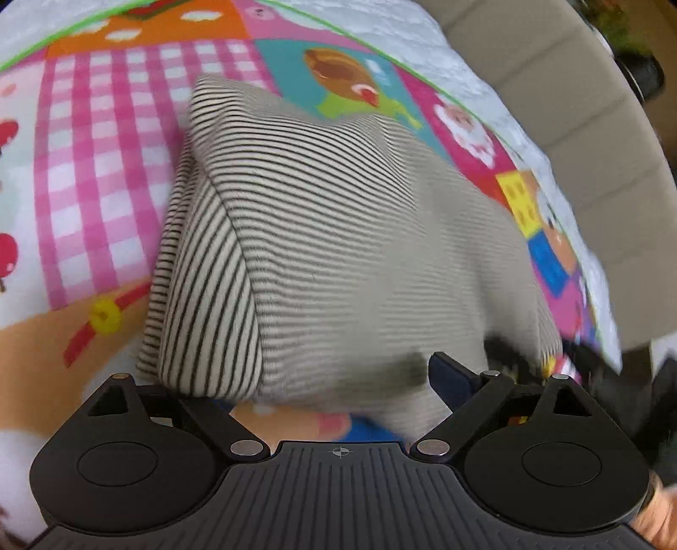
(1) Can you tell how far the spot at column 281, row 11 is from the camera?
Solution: 25.6 cm
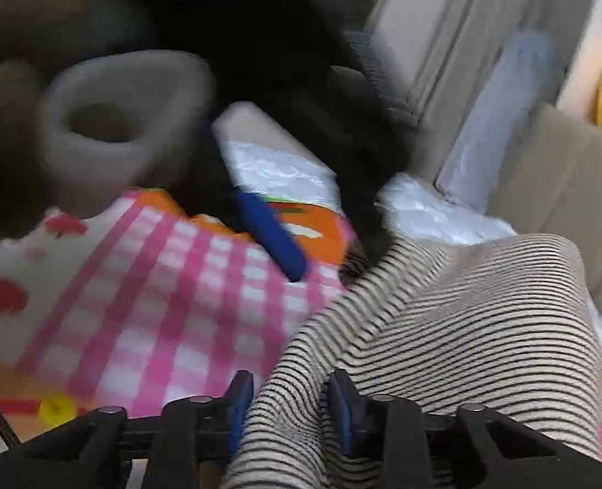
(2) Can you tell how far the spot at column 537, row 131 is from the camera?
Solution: 84.2 cm
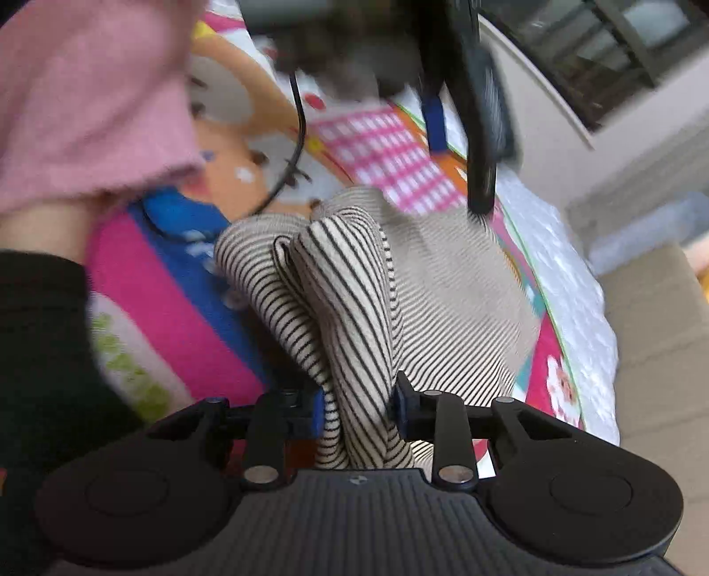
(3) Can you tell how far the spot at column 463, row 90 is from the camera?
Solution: 14.4 cm
